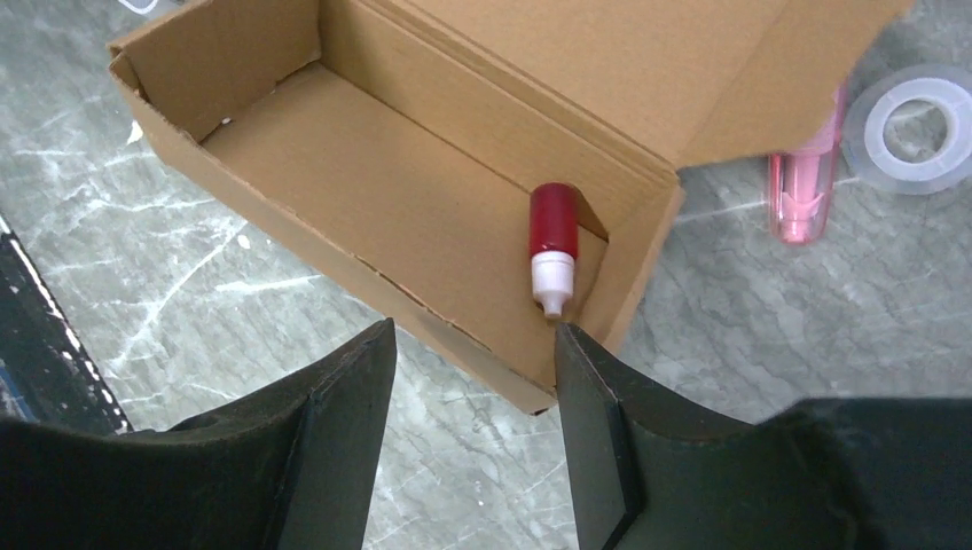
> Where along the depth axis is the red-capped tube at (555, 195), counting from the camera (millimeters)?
Maybe 209 mm.
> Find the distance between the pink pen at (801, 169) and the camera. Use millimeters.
Looks like 201 mm.
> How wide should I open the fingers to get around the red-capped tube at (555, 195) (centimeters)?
1.9 cm
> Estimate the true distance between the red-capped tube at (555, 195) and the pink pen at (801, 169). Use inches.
approx 3.9 in
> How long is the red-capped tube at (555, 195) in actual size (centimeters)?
It's about 5.7 cm long.
